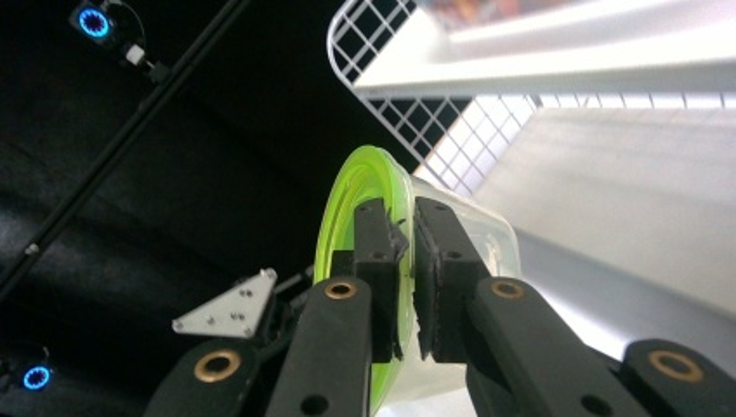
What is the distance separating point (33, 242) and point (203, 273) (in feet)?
1.362

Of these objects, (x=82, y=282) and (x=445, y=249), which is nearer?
(x=445, y=249)

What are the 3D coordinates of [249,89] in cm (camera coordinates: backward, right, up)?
(-111.1, -34.7, 35.5)

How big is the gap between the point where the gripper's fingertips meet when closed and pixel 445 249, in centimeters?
3.2

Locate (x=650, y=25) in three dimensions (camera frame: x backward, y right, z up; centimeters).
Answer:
(-12.9, 9.8, 6.4)

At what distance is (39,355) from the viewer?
0.998m

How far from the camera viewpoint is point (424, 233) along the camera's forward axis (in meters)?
0.094

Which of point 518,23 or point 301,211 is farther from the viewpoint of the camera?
point 301,211

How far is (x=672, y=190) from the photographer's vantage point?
0.279m

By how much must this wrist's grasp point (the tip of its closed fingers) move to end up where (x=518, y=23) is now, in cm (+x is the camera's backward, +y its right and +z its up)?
(-7.7, 6.8, 10.2)

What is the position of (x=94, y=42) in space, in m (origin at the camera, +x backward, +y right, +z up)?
(-0.892, -0.649, 0.398)

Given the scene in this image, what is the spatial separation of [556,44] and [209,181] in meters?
1.119

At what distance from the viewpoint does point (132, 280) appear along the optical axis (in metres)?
1.067

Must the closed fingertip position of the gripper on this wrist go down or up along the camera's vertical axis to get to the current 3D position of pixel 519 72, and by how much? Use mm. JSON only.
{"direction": "up", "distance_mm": 70}

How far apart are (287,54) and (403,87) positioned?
0.969m

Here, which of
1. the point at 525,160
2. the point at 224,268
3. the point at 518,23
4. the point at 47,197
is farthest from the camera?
the point at 224,268

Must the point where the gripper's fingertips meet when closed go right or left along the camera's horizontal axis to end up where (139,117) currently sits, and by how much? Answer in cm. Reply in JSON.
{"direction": "left", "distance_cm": 59.1}

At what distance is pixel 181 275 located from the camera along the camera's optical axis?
3.708 feet

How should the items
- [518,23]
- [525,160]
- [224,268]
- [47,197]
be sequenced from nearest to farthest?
[518,23] → [525,160] → [47,197] → [224,268]

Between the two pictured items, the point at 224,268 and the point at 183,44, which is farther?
the point at 224,268

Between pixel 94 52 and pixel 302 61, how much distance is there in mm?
532

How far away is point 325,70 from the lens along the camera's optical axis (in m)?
1.189

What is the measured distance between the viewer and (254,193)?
3.950ft

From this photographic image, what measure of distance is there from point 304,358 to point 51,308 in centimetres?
127.2

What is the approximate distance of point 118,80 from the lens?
0.955 metres

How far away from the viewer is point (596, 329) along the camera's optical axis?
10.88 inches

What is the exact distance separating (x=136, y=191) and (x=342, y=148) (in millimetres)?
630
